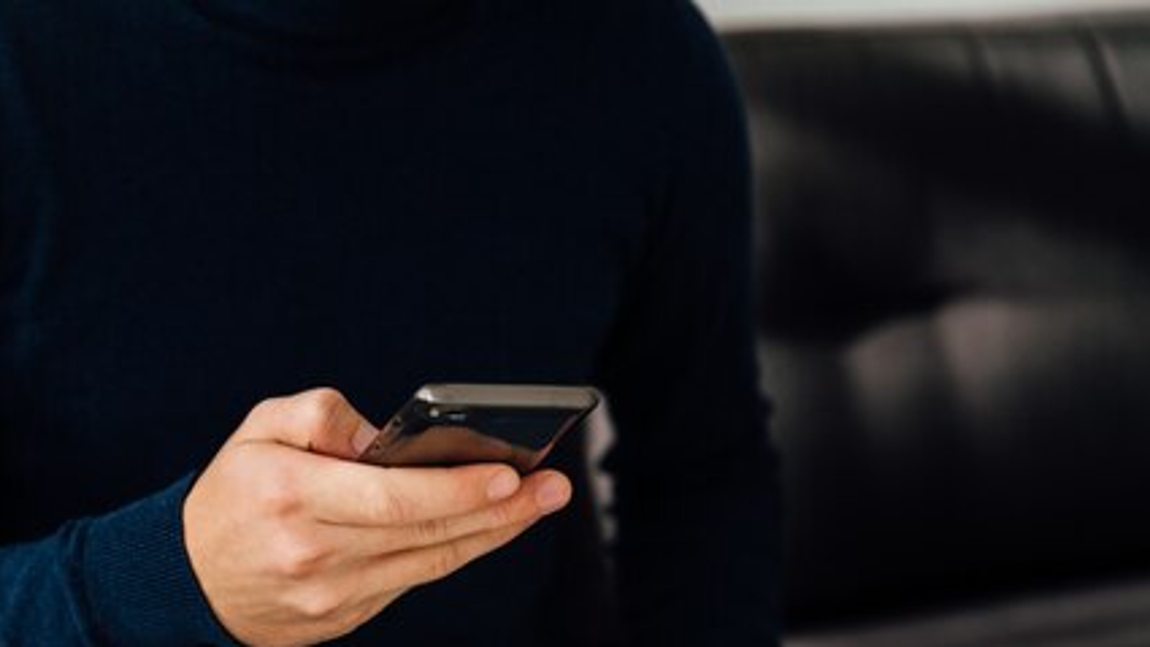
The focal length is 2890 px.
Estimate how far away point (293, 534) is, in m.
1.109
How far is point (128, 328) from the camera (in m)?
1.325
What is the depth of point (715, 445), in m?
1.593
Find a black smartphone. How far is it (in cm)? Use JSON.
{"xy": [480, 423], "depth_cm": 108.7}
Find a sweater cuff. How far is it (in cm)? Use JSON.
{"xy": [144, 580], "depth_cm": 116.9}
